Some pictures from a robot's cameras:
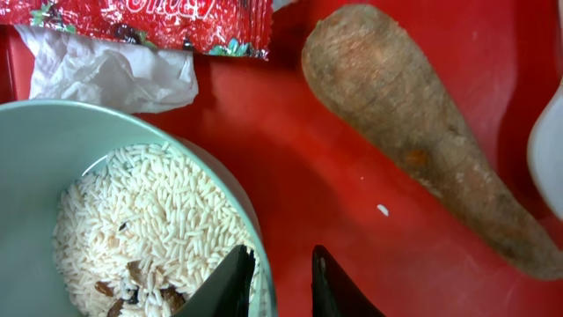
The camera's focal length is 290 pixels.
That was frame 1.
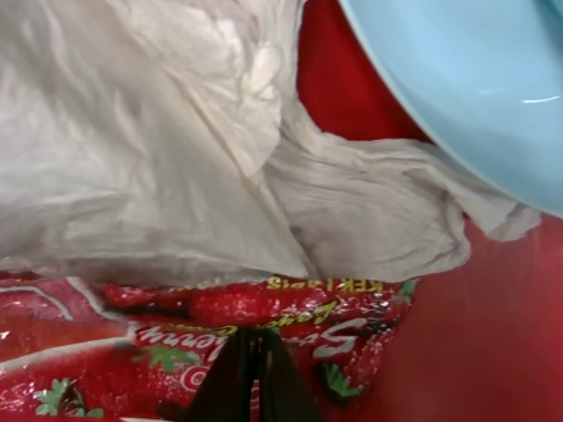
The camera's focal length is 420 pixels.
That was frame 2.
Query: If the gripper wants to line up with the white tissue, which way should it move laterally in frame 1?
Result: left
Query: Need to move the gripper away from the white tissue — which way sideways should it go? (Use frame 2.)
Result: right
